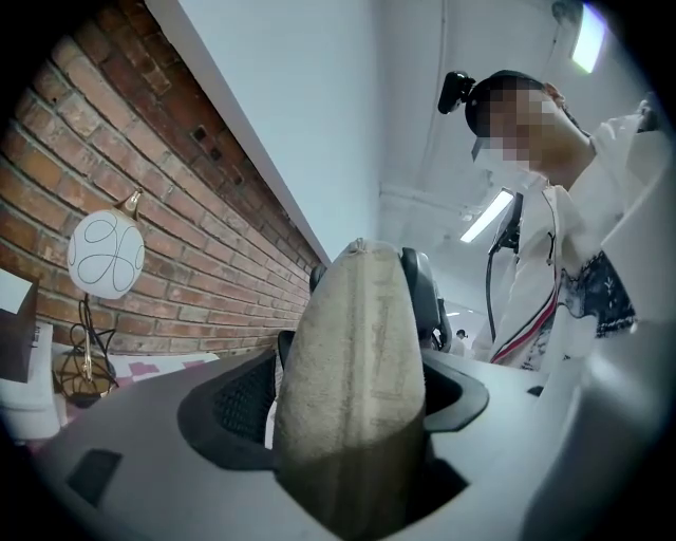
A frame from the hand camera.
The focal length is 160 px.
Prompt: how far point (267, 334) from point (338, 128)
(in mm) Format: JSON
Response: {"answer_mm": 1181}

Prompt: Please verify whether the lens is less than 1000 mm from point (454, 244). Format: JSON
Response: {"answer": false}

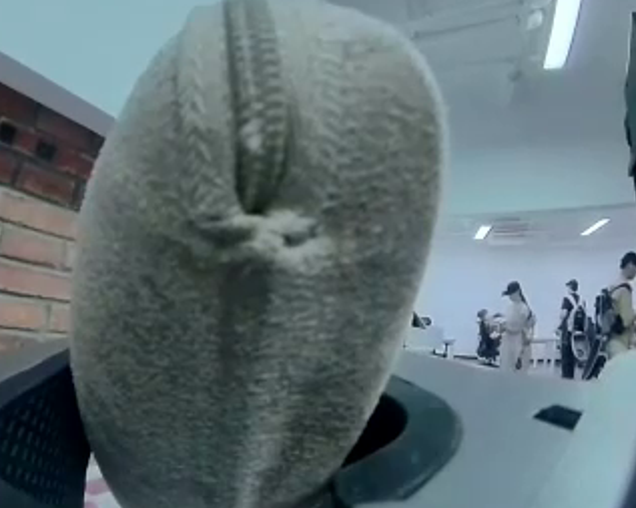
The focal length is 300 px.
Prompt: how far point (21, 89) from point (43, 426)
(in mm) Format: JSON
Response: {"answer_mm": 495}

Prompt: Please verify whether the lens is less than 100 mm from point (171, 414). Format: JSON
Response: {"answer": true}

